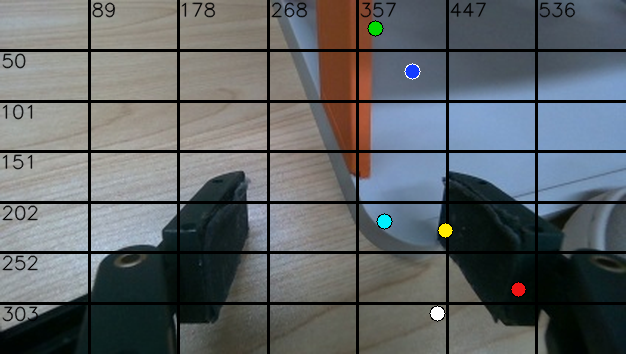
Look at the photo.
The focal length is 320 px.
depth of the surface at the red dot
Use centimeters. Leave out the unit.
6.6
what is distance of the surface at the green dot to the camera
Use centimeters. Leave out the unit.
16.7
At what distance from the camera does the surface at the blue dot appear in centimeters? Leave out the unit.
15.4
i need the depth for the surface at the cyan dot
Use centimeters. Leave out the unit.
10.7
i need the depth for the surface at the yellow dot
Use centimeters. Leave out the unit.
9.2
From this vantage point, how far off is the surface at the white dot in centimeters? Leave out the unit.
10.5
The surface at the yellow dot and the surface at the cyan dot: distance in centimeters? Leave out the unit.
2.1
